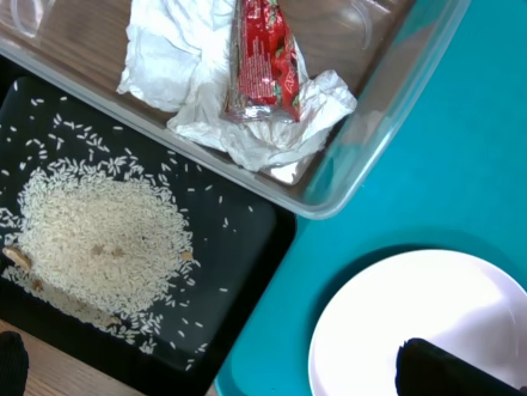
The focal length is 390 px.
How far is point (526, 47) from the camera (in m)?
0.298
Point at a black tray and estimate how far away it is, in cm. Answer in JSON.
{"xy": [155, 375], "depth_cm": 33.1}
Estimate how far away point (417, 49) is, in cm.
22.4
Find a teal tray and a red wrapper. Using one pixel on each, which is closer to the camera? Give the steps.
Teal tray: pixel (477, 189), depth: about 31.2 cm
Red wrapper: pixel (264, 85), depth: about 26.3 cm
Comparison: 26.3 < 31.2
Closer: red wrapper
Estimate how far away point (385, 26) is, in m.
0.302
